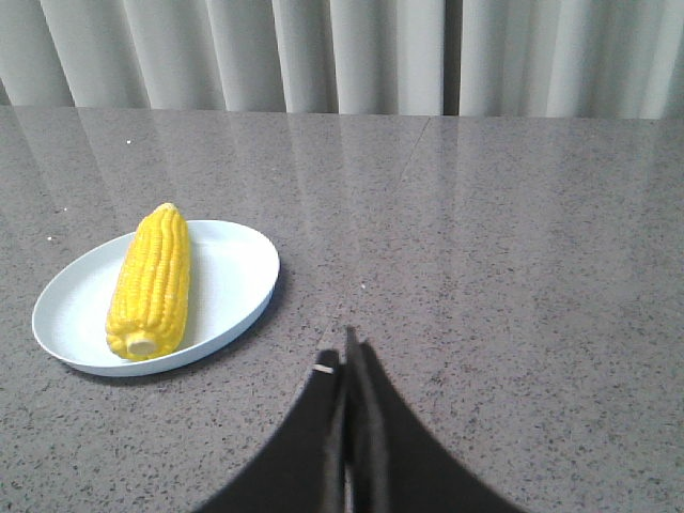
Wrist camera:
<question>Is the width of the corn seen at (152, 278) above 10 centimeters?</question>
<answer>no</answer>
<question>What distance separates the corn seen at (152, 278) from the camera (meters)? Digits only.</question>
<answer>0.374</answer>
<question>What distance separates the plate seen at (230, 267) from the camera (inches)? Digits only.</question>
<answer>17.8</answer>
